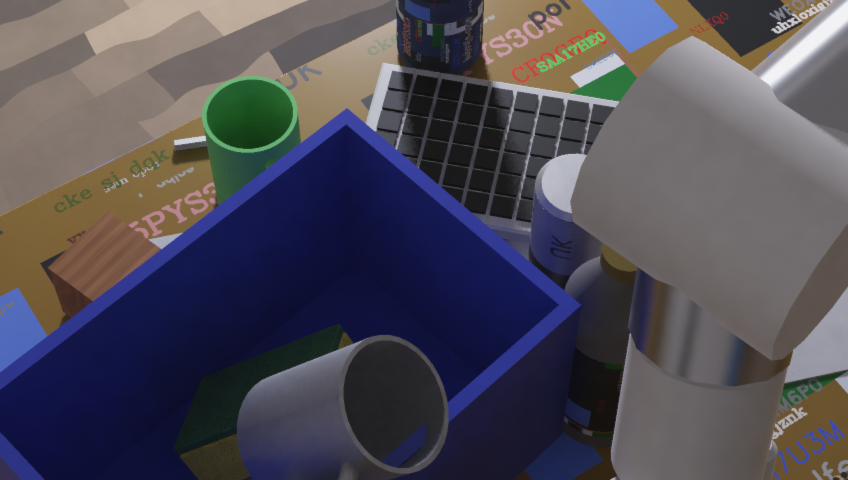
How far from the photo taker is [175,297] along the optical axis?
1048mm

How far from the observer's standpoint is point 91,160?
6.723 feet

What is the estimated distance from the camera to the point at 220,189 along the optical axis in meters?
1.209

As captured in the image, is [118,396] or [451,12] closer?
[118,396]

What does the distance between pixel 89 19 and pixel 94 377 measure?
3.957ft

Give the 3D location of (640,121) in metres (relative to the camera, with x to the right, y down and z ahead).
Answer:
(0.086, -0.047, 0.679)

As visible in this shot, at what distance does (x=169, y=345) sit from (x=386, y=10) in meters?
1.155

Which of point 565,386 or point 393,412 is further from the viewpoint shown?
point 565,386

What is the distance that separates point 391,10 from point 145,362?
3.833 ft

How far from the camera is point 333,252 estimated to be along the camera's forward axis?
116.9 centimetres

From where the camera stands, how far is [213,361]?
1.141 metres

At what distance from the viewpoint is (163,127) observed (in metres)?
2.075

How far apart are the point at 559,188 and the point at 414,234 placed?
0.097 metres

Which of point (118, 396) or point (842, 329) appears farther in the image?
point (842, 329)

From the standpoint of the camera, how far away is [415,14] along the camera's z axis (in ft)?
4.080

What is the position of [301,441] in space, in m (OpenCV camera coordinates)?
(-0.066, 0.109, 0.926)

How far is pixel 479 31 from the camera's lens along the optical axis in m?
1.280

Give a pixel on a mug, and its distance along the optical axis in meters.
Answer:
[248, 126], 1.229 meters
